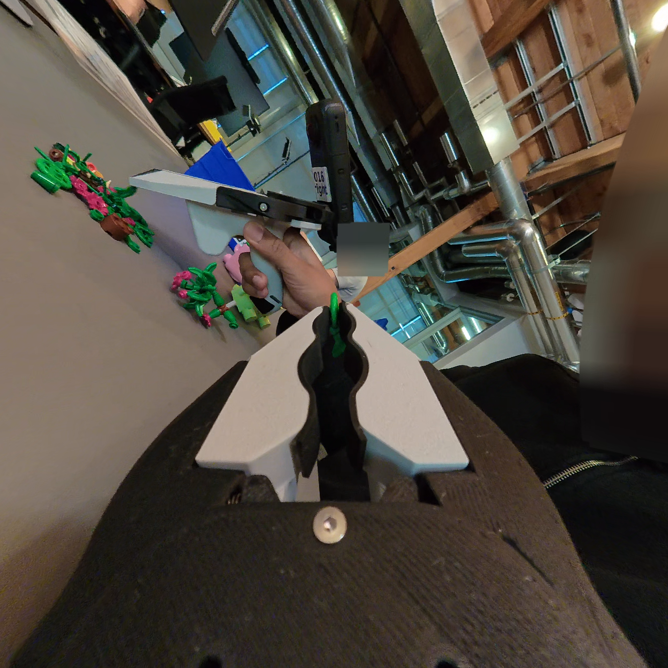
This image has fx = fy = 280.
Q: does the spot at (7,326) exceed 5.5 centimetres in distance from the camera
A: yes
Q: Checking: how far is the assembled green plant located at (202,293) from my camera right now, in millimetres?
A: From the viewpoint of this photo, the assembled green plant located at (202,293) is 235 millimetres away.
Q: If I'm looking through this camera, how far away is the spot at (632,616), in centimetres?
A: The estimated depth of the spot at (632,616) from the camera is 16.2 centimetres.
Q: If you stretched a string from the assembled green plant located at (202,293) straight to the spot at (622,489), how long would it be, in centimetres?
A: The spot at (622,489) lies at a distance from the assembled green plant located at (202,293) of about 36.5 centimetres.
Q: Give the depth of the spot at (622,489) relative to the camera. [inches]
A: The spot at (622,489) sits 8.5 inches from the camera.
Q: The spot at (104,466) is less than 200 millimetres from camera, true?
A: yes
